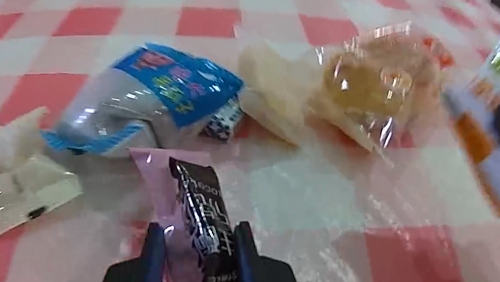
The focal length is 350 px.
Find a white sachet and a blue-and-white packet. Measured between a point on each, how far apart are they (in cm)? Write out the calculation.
White sachet: at (15, 184), depth ≈ 15.0 cm
Blue-and-white packet: at (146, 104), depth ≈ 15.7 cm
Difference in the image plane ≈ 7.4 cm
Depth difference = 15.7 − 15.0 = 0.7 cm
Distance = √(difference in the image plane² + depth difference²) = √(7.4² + 0.7²) = 7.4 cm
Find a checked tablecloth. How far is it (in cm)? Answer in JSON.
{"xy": [89, 18], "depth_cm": 29.9}
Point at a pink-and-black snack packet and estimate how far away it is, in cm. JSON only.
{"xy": [197, 229], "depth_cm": 10.9}
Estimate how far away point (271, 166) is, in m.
0.183
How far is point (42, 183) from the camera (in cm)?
15.5
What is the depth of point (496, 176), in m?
0.098
